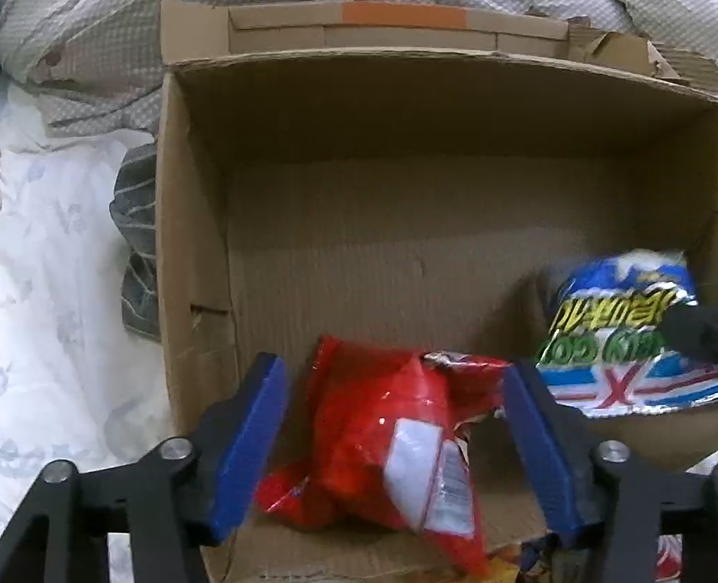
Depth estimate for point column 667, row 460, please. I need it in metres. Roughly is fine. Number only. 0.16
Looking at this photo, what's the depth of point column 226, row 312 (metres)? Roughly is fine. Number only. 0.21
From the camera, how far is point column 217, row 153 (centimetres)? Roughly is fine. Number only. 20
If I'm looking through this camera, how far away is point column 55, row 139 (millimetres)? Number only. 316
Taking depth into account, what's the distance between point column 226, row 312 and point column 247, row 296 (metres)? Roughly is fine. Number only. 0.02
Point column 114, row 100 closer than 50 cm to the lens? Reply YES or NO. YES
